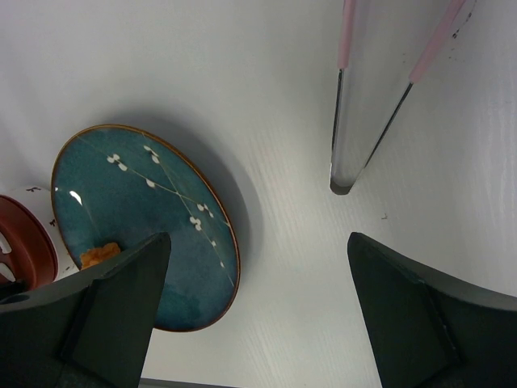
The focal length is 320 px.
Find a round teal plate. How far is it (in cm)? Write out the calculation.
Location: (124, 186)
Endpoints: (59, 152), (235, 294)
Size in pixels = sqrt((235 - 59)**2 + (294 - 152)**2) = 226 px
True size ~ 20.7 cm
Distance = focal length * true size / size in pixels = 320 * 20.7 / 226 = 29.3 cm
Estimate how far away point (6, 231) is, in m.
0.310
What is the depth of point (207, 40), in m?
0.230
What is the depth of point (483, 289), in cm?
8.2
